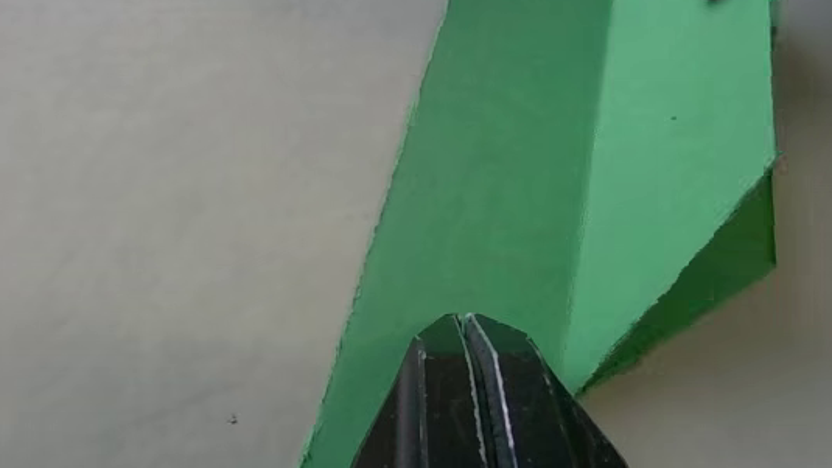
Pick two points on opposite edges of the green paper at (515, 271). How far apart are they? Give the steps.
Actual size ~ 5.6 cm
Edge pixels: (378, 227), (684, 326)
Size in pixels = sqrt((684 - 378)**2 + (326 - 227)**2) = 322 px
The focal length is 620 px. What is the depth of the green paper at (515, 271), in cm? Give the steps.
Depth = focal length * actual size / size in pixels = 620 * 5.6 / 322 = 10.8 cm
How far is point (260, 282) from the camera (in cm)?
10.3
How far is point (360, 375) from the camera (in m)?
0.096
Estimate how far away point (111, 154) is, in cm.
11.0
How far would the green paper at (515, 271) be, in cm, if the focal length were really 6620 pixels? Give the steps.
Depth = focal length * actual size / size in pixels = 6620 * 5.6 / 322 = 115.1 cm
